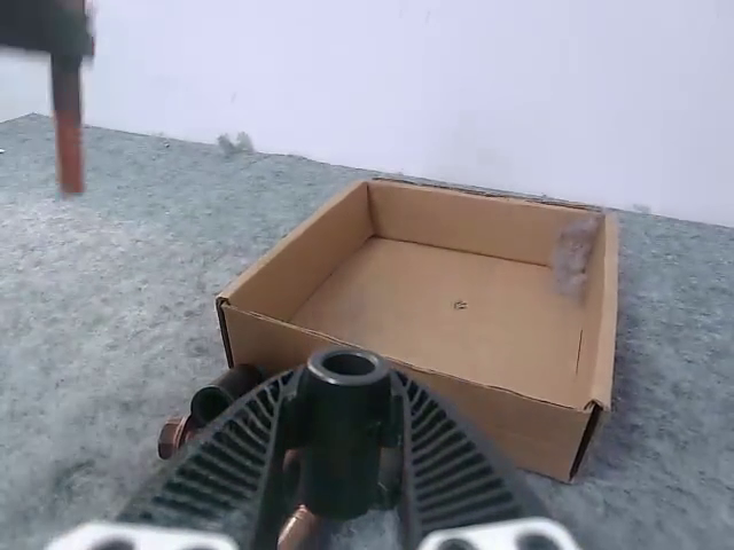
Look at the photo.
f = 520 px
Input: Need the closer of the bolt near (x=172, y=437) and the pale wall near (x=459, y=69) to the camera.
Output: the bolt
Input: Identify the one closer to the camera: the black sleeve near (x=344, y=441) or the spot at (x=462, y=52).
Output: the black sleeve near (x=344, y=441)
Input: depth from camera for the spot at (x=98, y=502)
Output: 7.2 inches
